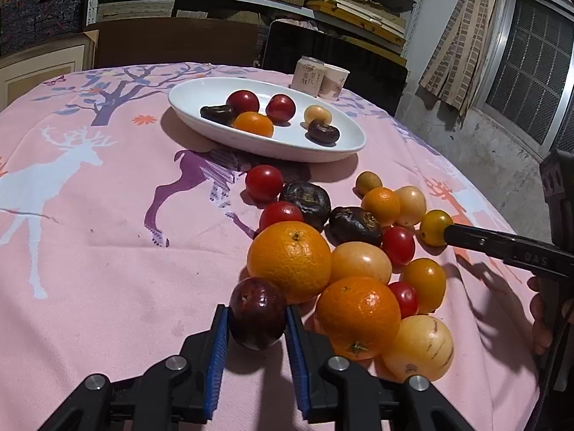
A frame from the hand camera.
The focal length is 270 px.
<question>Hey, quick question: would the dark purple plum be too wide for the gripper if the fingers open to 1 centimetre?</question>
<answer>Yes</answer>
<question>Hey, the place where the large orange at 289,261 is: how would the dark purple plum at 258,318 have to move to get there, in the camera's left/right, up/down and forward/back?</question>
<answer>Right: 1.5 centimetres, up: 2.2 centimetres, forward: 2.4 centimetres</answer>
